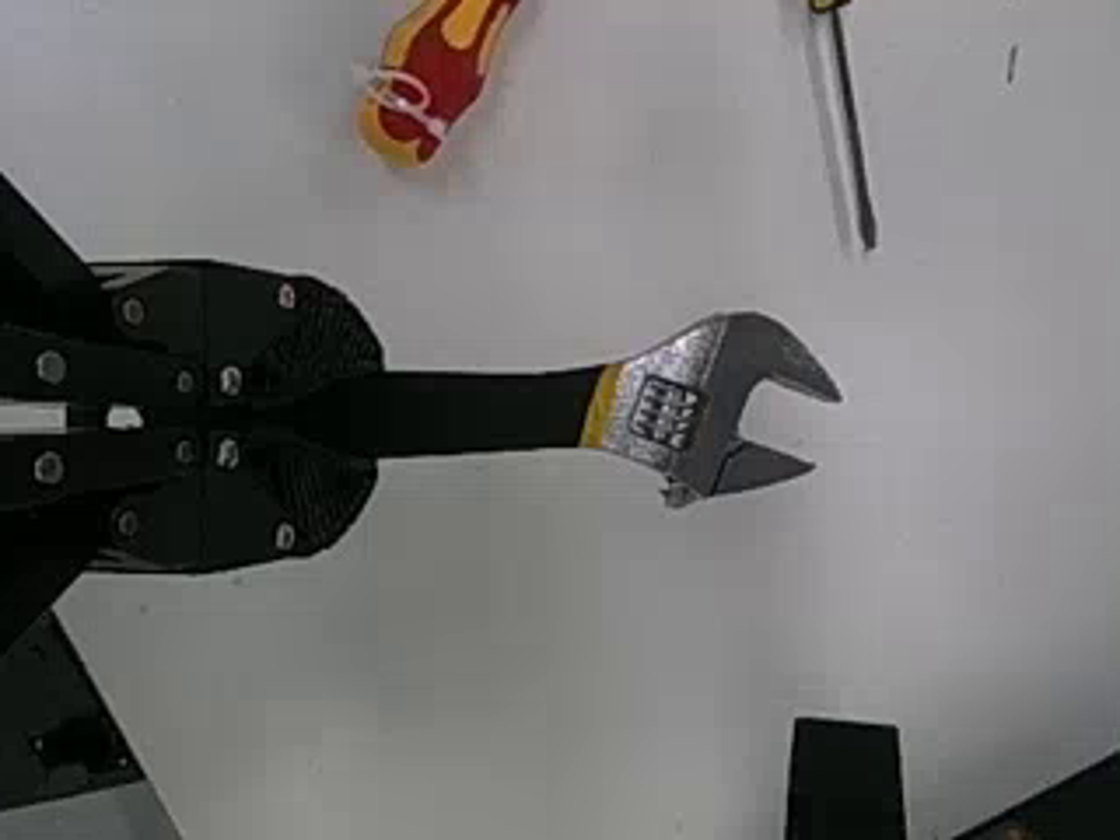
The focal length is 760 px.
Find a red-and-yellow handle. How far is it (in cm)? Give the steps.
Pixel: (442, 40)
Edges: (385, 51), (478, 92)
Size in pixels = sqrt((478 - 385)**2 + (92 - 51)**2) = 102 px
Physical size ~ 3.2 cm
Depth = focal length * physical size / size in pixels = 760 * 3.2 / 102 = 23.8 cm
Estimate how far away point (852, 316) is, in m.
0.360
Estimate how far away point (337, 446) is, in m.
0.164
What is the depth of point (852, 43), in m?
0.326
